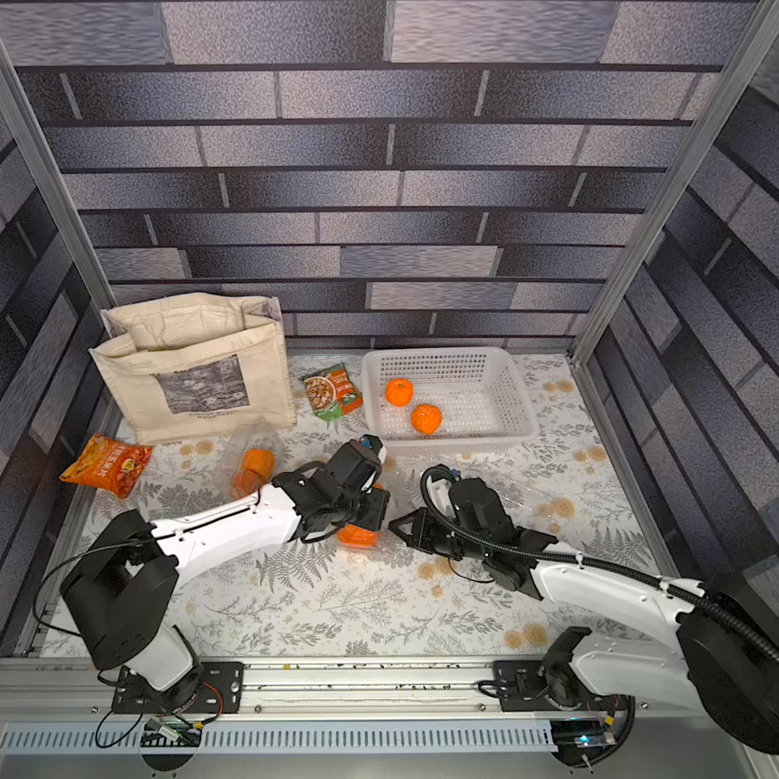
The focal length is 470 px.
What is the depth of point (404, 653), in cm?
79.1
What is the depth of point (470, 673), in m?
0.776
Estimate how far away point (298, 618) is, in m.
0.833
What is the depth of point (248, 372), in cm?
96.1
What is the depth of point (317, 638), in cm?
80.6
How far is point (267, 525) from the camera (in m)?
0.552
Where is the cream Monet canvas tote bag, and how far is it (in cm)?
(195, 364), 87.5 cm
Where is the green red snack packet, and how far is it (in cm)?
(332, 394), 113.9 cm
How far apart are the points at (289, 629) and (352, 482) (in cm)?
33.5
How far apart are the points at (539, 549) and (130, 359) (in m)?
0.730
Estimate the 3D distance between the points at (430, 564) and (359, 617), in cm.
16.6
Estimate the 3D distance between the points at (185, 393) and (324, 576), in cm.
45.3
